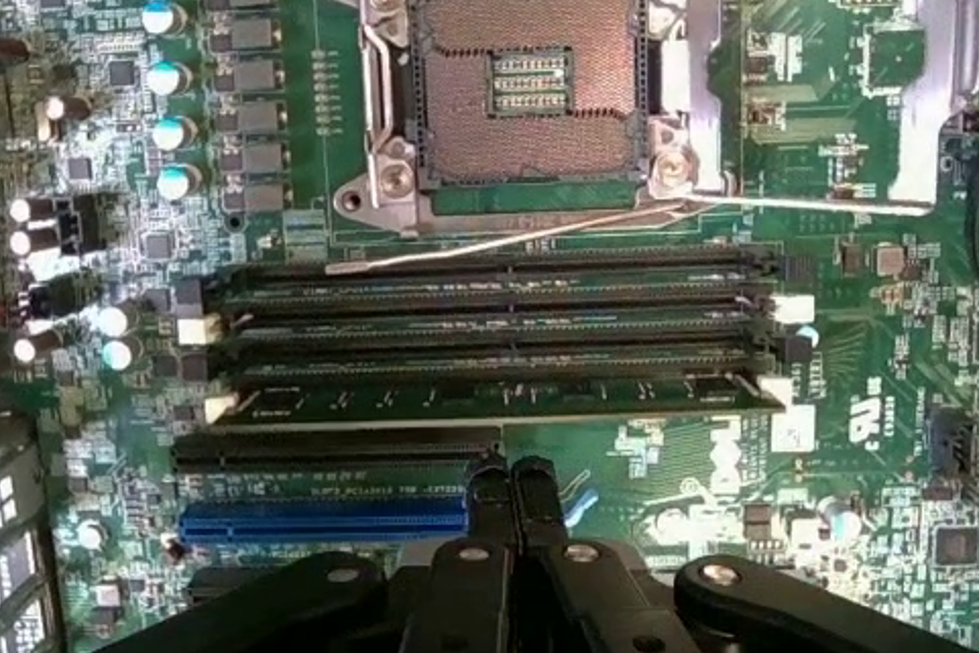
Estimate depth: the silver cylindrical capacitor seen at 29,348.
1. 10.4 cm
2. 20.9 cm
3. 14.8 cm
2.

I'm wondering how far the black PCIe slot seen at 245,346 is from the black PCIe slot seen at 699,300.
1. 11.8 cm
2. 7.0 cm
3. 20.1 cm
1.

